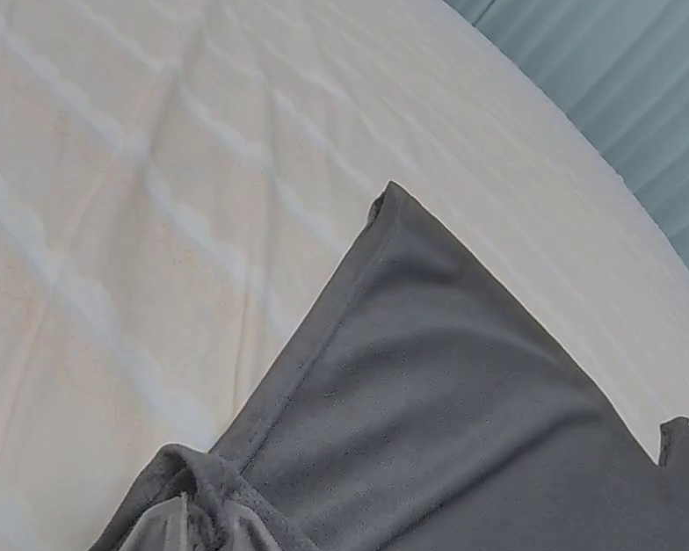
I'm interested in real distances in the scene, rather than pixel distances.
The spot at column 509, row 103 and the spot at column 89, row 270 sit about thirty-three inches from each other.
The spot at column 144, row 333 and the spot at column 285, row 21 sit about fifteen inches from each other.
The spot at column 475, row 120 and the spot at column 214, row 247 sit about nineteen inches from each other.
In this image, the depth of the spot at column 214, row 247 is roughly nine inches.
